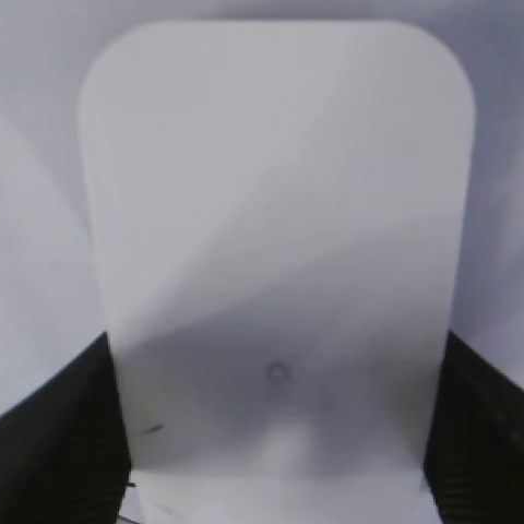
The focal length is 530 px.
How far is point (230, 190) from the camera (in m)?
0.086
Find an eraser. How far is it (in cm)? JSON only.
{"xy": [276, 218], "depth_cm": 8.8}
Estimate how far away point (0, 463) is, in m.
0.069
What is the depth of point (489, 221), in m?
0.111
